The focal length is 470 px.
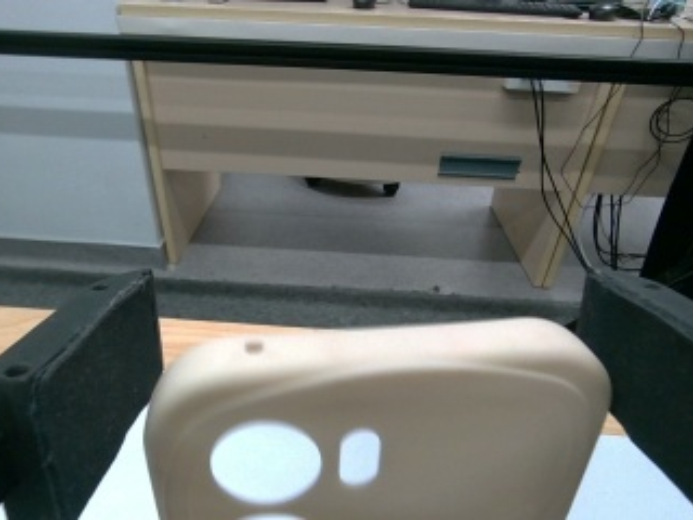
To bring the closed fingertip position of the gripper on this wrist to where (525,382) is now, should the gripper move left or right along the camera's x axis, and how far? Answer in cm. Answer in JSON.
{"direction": "right", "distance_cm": 2.5}

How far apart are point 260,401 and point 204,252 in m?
1.612

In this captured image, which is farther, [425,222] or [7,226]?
[425,222]

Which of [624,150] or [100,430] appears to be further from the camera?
[624,150]

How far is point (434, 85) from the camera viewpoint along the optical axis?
117.9 centimetres

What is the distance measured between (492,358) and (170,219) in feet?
4.857

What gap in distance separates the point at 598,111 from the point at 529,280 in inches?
22.15

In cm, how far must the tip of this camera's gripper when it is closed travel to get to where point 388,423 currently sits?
4.2

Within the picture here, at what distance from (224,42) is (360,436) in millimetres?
900

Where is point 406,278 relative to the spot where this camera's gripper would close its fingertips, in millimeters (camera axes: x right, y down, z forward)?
(187, 53, 1420)

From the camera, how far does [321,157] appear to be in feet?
4.259

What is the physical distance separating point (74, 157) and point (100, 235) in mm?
257

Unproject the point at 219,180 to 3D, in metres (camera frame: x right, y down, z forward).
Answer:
(-0.548, -0.341, 2.008)

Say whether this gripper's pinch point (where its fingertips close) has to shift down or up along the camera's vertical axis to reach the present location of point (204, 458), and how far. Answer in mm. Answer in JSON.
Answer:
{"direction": "down", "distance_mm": 26}

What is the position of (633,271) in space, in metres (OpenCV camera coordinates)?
(0.866, 0.036, 1.453)

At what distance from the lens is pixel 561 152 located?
1.264m

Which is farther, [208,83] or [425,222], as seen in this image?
[425,222]

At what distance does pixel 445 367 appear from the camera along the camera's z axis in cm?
7.4

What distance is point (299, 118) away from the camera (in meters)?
1.239

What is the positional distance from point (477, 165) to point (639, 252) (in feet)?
2.139

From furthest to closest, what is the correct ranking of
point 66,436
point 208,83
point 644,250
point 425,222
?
1. point 425,222
2. point 644,250
3. point 208,83
4. point 66,436

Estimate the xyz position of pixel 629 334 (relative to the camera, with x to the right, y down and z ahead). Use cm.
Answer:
(5.0, 1.3, 8.5)

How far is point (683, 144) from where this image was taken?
1.237 metres

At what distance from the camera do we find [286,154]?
4.262 ft

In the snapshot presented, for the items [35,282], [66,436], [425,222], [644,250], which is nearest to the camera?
[66,436]

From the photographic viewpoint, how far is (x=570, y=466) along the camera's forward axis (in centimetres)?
8.4

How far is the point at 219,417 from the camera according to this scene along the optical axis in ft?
0.238
